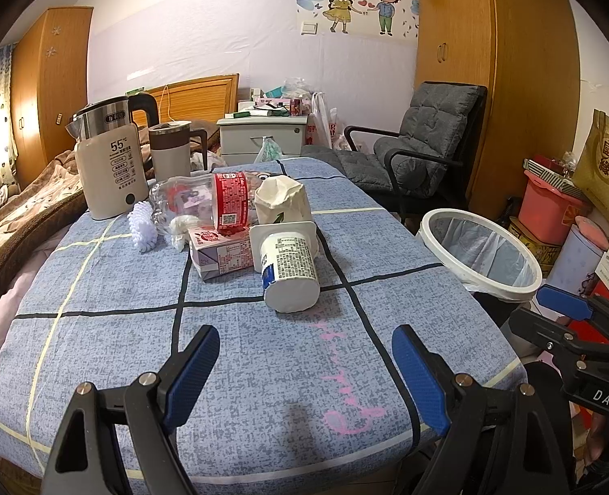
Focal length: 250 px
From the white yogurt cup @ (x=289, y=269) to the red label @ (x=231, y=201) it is 93 mm.
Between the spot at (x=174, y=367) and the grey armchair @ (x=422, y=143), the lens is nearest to the spot at (x=174, y=367).
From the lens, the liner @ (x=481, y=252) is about 423 mm away.
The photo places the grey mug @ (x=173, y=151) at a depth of 401 mm.
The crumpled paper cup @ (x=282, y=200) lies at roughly 225 mm from the camera.
